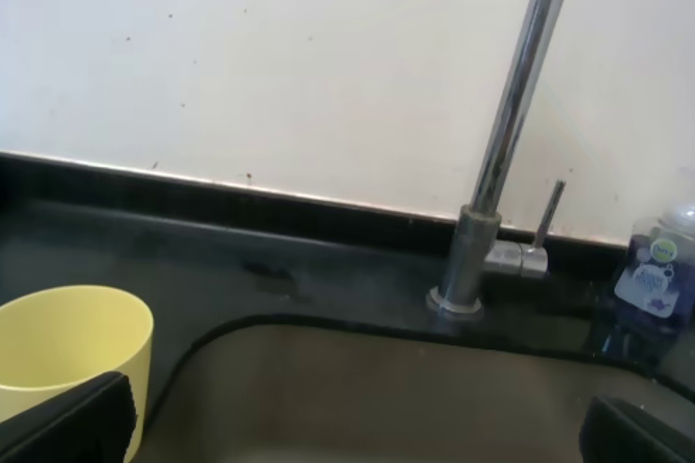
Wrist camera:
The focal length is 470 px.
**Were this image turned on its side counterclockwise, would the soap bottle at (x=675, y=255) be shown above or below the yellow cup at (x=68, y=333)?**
above

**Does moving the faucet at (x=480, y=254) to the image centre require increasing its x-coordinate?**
no

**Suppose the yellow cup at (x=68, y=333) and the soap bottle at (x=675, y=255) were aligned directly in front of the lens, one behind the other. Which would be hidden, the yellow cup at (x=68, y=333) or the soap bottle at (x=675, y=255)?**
the soap bottle

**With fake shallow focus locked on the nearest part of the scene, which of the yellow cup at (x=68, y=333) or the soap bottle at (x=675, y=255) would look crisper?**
the yellow cup

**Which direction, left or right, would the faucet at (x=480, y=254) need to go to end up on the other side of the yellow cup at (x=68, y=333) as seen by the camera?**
left

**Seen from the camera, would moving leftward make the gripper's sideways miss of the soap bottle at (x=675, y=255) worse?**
yes

